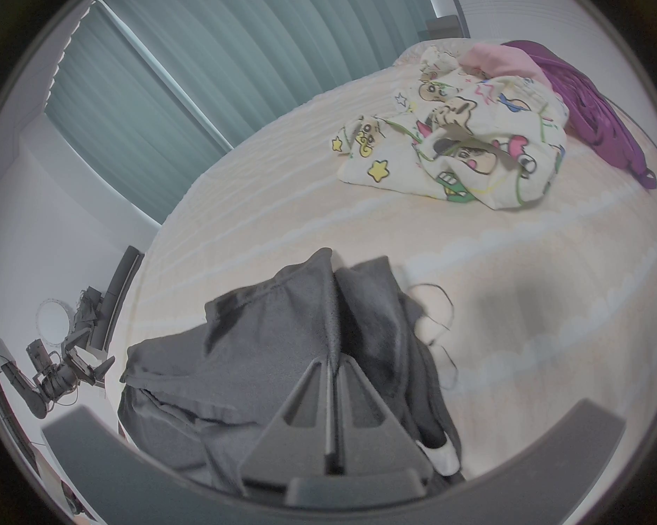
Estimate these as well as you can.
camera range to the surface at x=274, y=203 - 0.257 m.
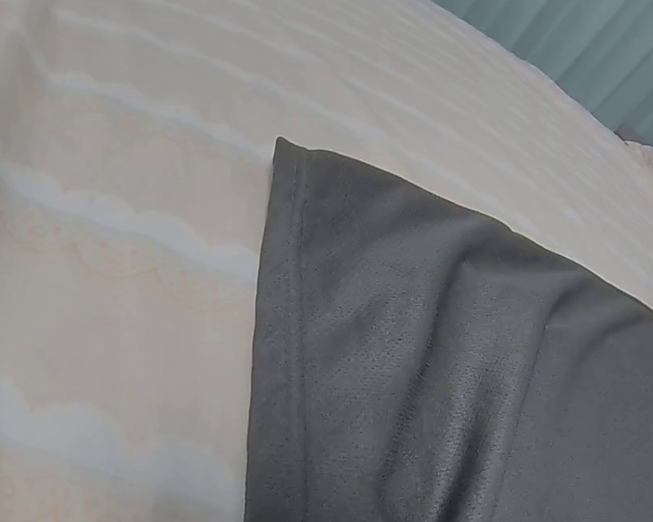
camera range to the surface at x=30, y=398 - 0.087 m.
